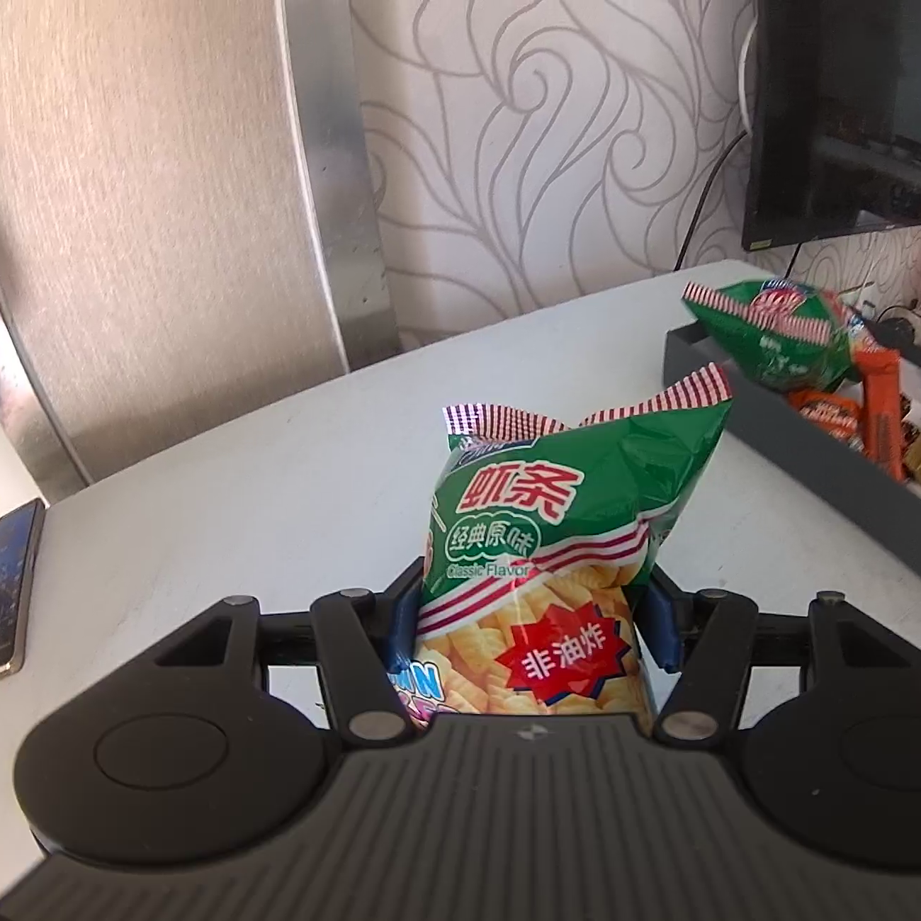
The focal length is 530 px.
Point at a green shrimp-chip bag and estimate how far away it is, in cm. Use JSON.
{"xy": [550, 516], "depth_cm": 11.5}
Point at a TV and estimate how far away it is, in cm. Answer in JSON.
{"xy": [861, 116], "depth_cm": 58.1}
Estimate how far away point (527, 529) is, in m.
0.114
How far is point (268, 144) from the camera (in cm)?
32.0
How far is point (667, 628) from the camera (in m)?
0.108
